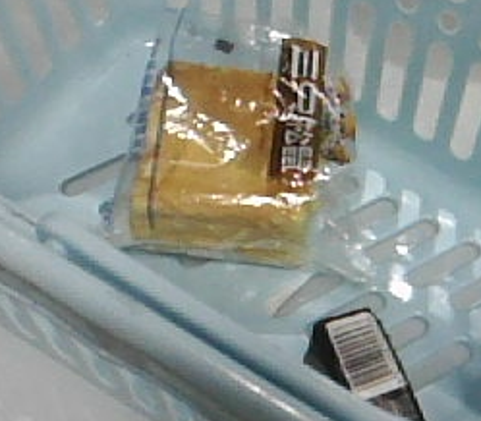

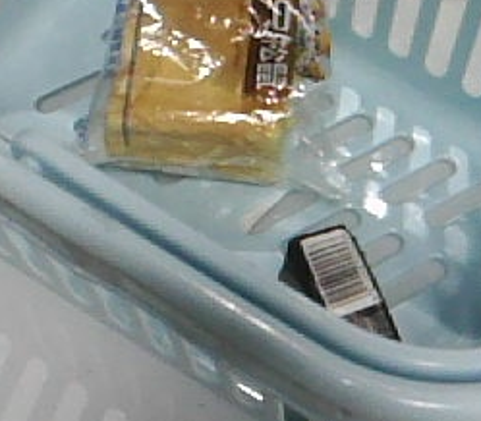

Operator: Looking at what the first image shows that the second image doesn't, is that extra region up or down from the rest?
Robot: Up
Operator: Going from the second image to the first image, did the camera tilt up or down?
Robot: Up
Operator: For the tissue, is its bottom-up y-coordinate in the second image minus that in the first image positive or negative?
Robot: Positive
